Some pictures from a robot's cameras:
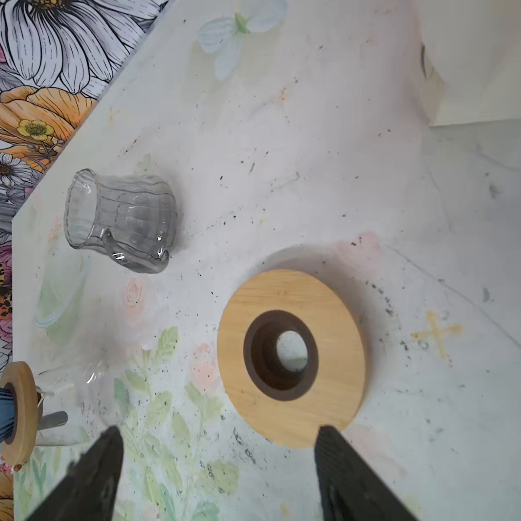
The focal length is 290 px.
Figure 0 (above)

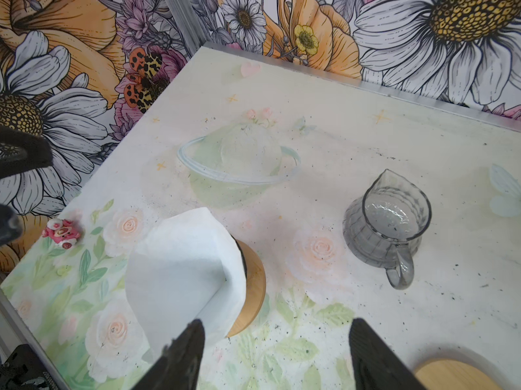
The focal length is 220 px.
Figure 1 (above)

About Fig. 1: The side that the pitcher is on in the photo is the right.
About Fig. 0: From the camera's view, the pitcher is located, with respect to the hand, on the left.
